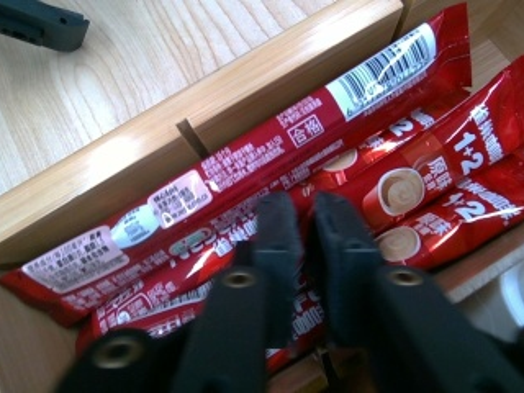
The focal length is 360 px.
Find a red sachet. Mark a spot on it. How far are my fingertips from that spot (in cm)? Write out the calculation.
Where the fingertips would meet: pixel (299, 217), depth ≈ 11.2 cm
Red sachet: pixel (158, 233), depth ≈ 10.0 cm
Forward = object depth - fingertip depth = 10.0 - 11.2 = -1.2 cm
Right of the fingertips ≈ -4.1 cm
Down from the fingertips ≈ 0.4 cm
Total distance = √(forward² + right² + down²) = √((-1.2)² + (-4.1)² + 0.4²) = 4.3 cm
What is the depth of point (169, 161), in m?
0.10
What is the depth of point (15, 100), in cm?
18.6
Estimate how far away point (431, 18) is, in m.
0.10
